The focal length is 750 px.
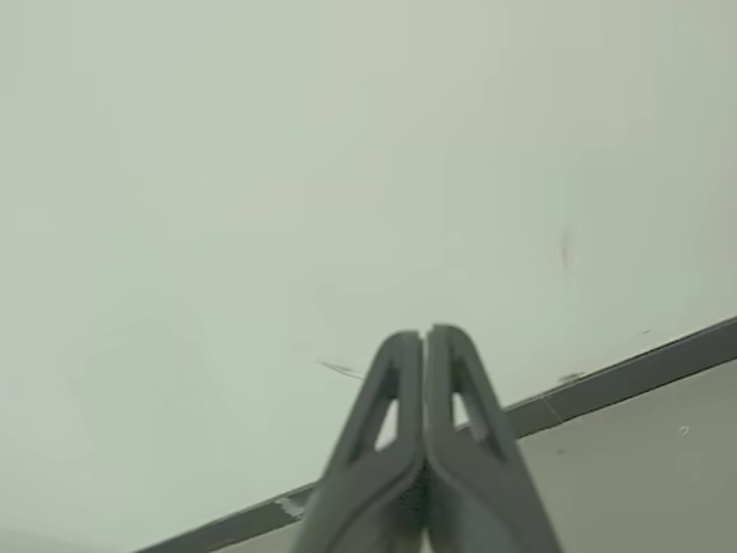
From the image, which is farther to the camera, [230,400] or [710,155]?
[230,400]

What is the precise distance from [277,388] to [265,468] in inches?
5.74

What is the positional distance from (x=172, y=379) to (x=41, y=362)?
0.14 meters

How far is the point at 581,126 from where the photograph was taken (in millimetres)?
551

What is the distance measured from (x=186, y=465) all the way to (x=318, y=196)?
0.43 meters

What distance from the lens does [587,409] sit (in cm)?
72.3

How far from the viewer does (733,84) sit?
1.693 ft

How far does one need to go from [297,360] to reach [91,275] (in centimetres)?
20.9

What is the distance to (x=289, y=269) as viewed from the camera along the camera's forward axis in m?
0.67

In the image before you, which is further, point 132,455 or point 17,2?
point 132,455

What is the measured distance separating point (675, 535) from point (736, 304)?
0.661 ft

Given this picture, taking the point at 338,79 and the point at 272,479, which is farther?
the point at 272,479

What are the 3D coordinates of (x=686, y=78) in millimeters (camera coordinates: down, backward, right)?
(-136, -518, 218)

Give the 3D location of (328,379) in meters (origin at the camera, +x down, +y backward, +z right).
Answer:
(0.104, -0.754, -0.039)

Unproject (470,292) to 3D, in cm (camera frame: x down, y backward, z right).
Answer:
(1.5, -66.0, 9.0)

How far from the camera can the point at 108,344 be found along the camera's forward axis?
76.8 cm

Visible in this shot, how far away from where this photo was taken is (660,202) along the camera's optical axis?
580 mm

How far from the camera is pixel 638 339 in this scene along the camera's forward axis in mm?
669

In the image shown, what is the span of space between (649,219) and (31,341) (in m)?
0.61

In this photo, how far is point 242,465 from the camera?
0.87 meters

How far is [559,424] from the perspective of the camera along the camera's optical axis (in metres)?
0.74
